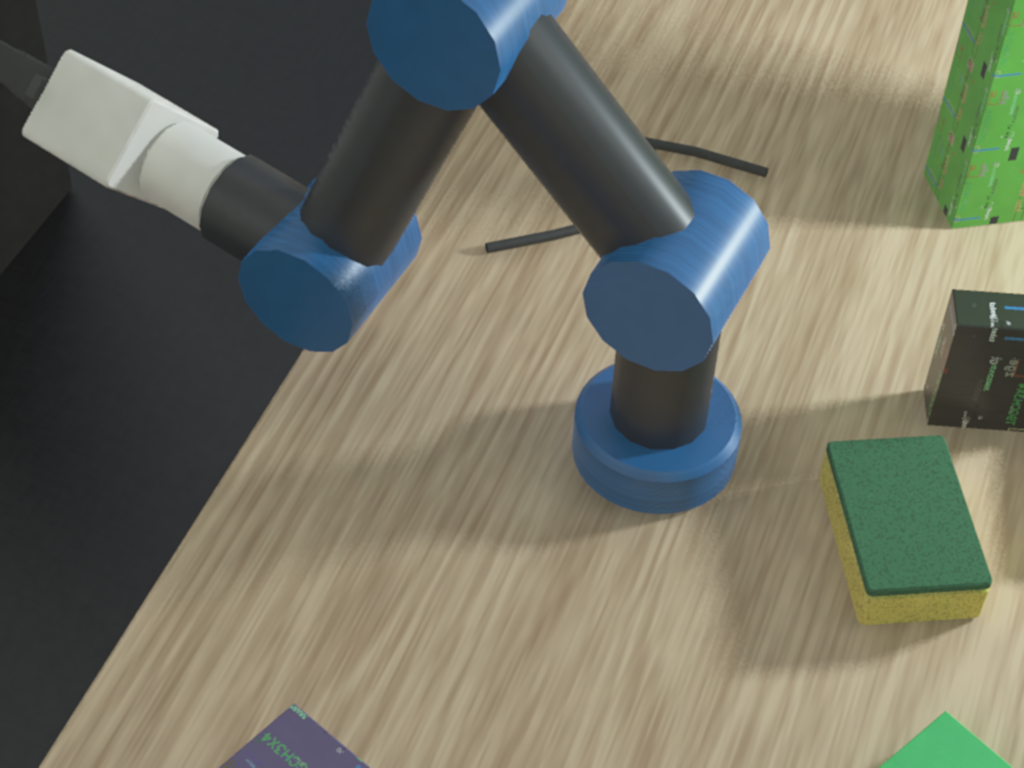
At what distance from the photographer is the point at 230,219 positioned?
98.9cm

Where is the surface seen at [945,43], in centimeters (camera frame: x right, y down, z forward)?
(30.5, -23.9, 129.5)

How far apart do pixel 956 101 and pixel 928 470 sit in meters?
0.27

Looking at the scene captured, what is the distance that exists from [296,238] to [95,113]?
141 millimetres

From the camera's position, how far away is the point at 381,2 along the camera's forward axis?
845 mm

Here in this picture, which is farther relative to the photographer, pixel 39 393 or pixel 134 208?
pixel 134 208

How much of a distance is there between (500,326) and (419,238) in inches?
4.25

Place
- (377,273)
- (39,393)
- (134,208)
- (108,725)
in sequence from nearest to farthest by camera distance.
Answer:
(108,725)
(377,273)
(39,393)
(134,208)

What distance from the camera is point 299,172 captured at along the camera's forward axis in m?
2.29

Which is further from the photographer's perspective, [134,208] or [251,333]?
[134,208]

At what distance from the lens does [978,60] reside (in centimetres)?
109.4

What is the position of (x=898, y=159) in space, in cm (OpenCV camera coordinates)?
(25.4, -14.7, 120.9)

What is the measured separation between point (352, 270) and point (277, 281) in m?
0.04

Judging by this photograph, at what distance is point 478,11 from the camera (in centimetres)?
82.3

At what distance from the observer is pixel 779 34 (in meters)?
1.30

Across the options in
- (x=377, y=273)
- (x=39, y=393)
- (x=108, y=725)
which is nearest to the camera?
(x=108, y=725)

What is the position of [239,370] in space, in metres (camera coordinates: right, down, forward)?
(-0.305, -0.015, 2.060)

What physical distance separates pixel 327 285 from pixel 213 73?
153.4 cm

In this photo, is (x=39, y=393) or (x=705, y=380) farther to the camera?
(x=39, y=393)

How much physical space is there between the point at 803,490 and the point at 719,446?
0.06 metres

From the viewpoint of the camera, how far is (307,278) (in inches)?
37.63

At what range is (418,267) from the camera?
1.13 meters

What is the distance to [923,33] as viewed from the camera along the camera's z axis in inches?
51.27
